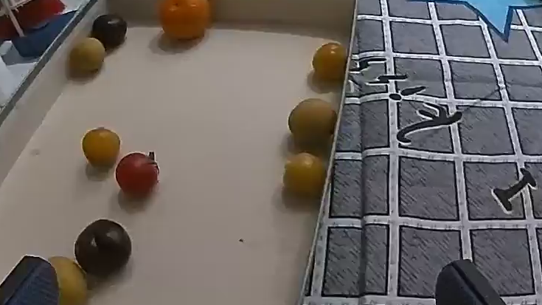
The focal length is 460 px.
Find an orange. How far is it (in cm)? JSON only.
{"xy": [184, 12], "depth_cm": 32.2}
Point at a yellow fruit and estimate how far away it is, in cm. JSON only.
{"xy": [98, 142], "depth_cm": 25.7}
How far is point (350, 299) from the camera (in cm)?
19.8
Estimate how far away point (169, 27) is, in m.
0.328
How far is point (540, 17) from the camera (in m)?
0.307
